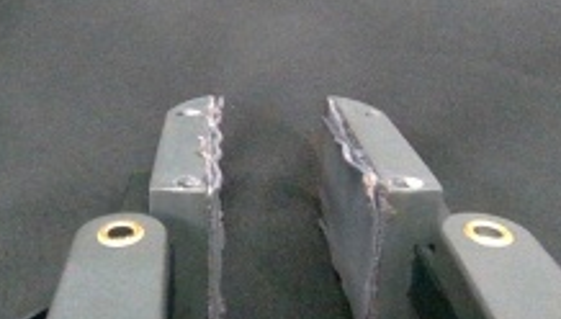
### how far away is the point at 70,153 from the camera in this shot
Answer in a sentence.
It's 147mm away.

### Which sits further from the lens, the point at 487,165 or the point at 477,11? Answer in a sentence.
The point at 477,11 is further.

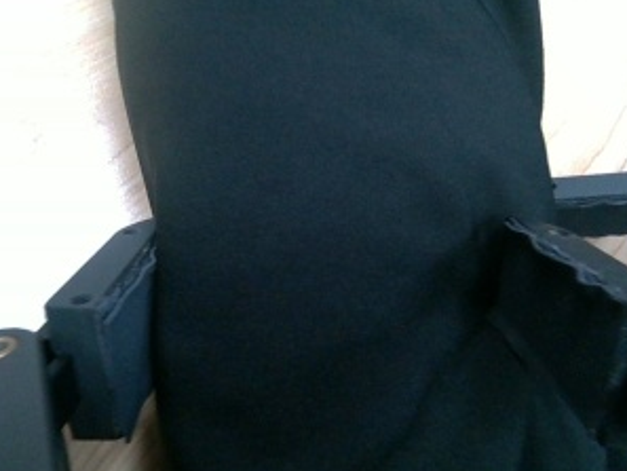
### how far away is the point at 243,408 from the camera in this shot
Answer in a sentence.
It's 85mm away.

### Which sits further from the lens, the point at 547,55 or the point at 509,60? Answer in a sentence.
The point at 547,55 is further.

